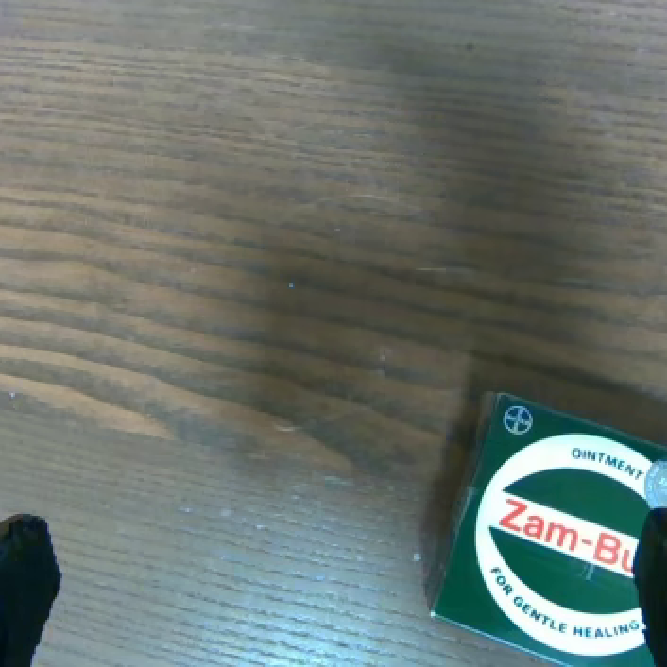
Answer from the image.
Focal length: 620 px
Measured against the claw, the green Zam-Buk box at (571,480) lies right.
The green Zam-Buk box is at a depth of 162 mm.
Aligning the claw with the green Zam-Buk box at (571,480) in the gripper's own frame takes 65 mm to the right and 35 mm down.
